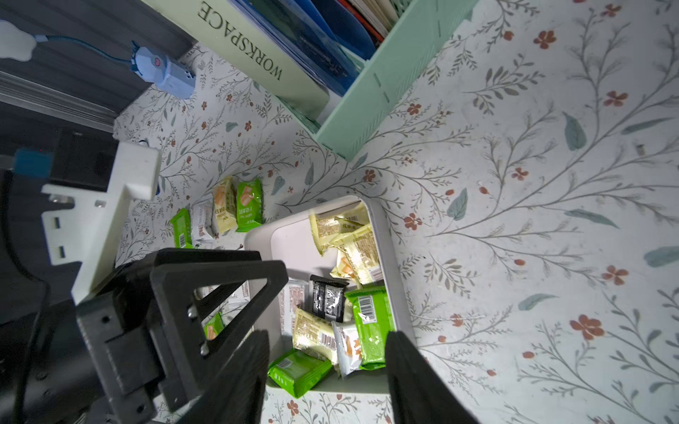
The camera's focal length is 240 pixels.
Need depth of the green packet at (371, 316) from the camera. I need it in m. It's roughly 0.244 m from the lens.
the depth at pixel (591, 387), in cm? Roughly 20.0 cm.
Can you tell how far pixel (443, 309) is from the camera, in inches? The camera is 10.1 in from pixel (443, 309).
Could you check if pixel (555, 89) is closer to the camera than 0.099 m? nope
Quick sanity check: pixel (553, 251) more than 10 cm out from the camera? yep
